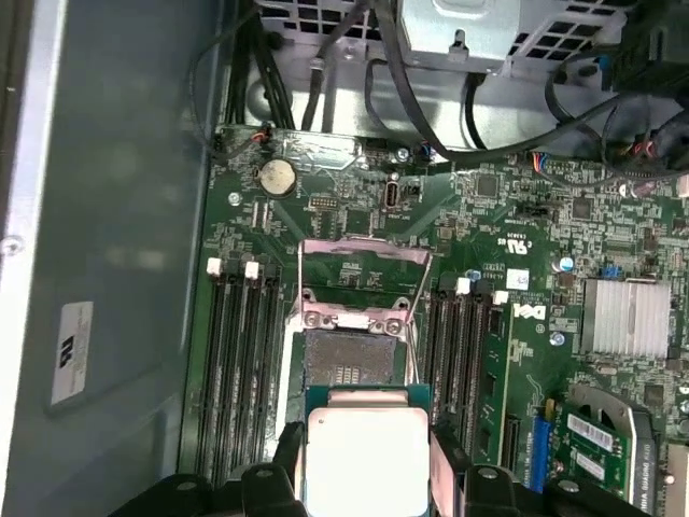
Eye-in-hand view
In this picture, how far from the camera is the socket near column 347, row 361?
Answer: approx. 243 mm
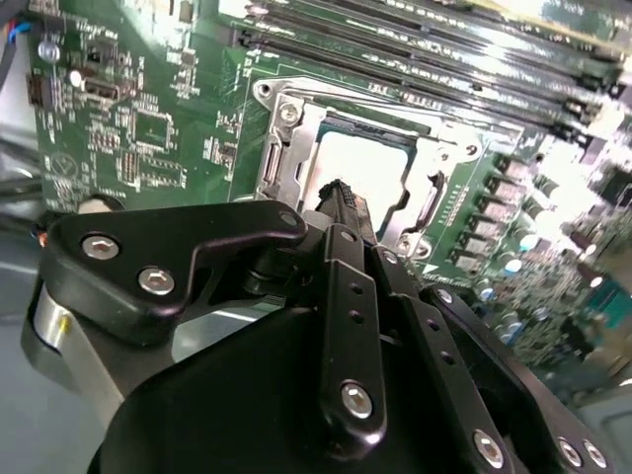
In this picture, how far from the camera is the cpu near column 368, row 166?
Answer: approx. 172 mm
